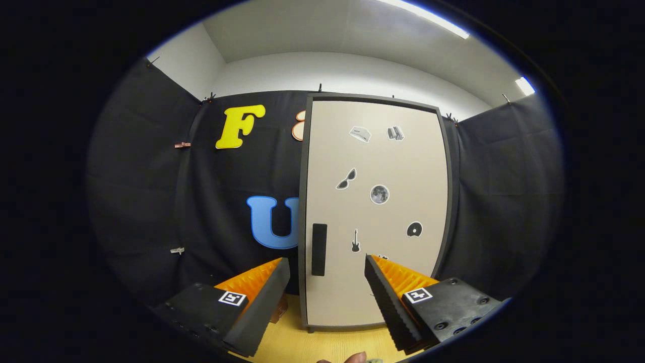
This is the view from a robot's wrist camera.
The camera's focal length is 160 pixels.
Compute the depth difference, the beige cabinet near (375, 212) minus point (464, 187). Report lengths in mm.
-408 mm.

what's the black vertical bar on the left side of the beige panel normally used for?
it looks like a handle, which is used for pulling a door open.

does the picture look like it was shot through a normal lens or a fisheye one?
a fisheye lens

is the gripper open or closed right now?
open

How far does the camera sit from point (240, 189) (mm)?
850 mm.

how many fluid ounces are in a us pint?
16 fluid ounces

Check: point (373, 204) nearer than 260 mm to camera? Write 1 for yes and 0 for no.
0

